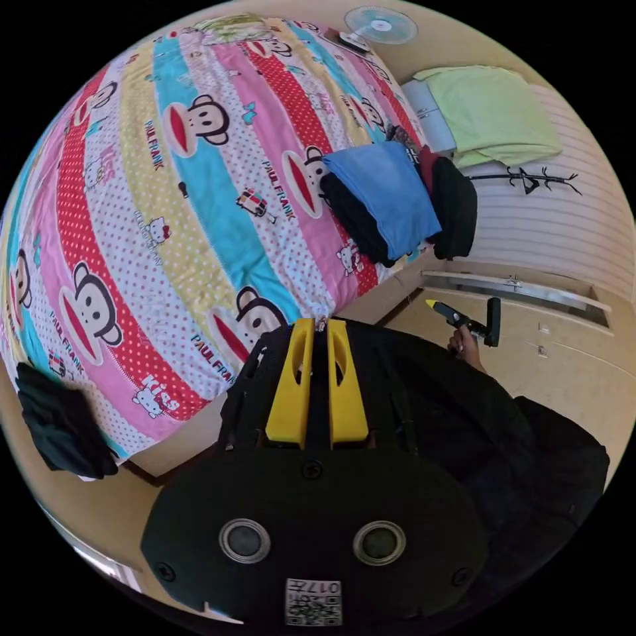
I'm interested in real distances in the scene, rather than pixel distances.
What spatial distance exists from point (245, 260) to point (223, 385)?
27.2 centimetres

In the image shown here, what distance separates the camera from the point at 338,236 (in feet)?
1.454

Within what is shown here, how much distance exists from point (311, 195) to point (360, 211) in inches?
4.93

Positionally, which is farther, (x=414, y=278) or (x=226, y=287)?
(x=414, y=278)

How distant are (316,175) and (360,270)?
10.90 inches

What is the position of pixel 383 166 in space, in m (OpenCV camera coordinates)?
(0.151, -0.385, 0.344)

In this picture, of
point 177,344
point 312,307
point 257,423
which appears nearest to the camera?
point 257,423

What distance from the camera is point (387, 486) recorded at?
0.132ft

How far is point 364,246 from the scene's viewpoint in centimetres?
45.1

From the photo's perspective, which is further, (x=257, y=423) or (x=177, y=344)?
(x=177, y=344)

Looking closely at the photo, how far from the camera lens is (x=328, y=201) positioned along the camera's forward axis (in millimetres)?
408

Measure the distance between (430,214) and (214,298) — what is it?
1.871 feet

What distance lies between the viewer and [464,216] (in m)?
0.415

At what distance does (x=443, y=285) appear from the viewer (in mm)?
1757

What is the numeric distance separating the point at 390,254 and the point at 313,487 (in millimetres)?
457

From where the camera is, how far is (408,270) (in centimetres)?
151.0

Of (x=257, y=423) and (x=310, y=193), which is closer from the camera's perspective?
(x=257, y=423)

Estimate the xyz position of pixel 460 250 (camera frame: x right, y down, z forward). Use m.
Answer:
(0.468, -0.249, 0.497)

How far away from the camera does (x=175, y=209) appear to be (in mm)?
241

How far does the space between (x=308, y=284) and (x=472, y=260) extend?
2145 millimetres

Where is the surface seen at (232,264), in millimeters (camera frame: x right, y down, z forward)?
(-174, -116, 331)

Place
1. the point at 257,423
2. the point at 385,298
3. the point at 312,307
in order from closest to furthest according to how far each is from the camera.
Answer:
the point at 257,423 → the point at 312,307 → the point at 385,298

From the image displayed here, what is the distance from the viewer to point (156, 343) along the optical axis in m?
0.271
